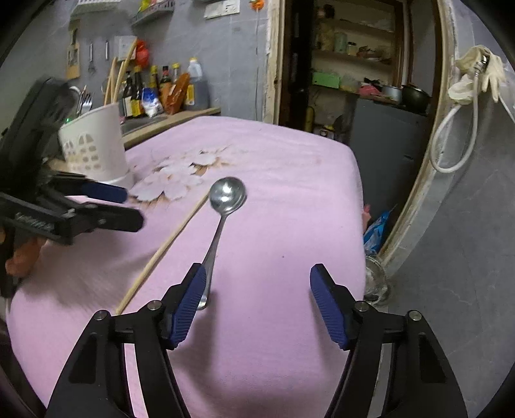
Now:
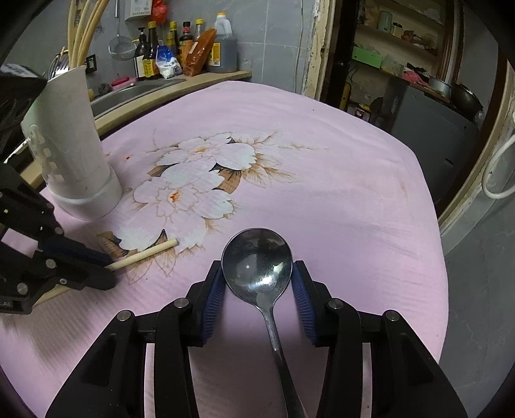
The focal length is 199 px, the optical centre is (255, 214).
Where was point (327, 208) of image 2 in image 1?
[257, 175]
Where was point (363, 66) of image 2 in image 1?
[324, 89]
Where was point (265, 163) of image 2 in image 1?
[222, 161]
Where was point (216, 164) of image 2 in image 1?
[192, 163]
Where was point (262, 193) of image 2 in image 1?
[219, 173]
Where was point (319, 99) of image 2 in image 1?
[277, 123]
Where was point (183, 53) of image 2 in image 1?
[164, 94]
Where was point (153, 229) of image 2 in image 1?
[157, 191]
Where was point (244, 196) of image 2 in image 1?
[208, 176]
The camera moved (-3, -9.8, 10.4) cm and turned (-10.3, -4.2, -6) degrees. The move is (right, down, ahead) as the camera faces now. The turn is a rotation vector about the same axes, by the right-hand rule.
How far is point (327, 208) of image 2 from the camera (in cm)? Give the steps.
In image 1: (257, 175)
Lens distortion: small
With the camera's turn undone = (257, 175) rotated by (10.3, 4.2, 6) degrees = (278, 137)
Shift in y = 137 − 208 = -71 px
Pixels from centre = 137 − 214 = -77 px
Depth = (focal length × move down − pixels from centre × move ahead) ÷ shift = (199 × (-9.8) − (-77) × 10.4) ÷ (-71) = (-1950.2 − (-800.8)) ÷ (-71) = -1149.4 ÷ (-71) = 16.2 cm
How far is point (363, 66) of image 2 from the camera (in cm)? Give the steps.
In image 1: (324, 89)
Lens distortion: too large to triangulate
Estimated depth ≈ 117.5 cm
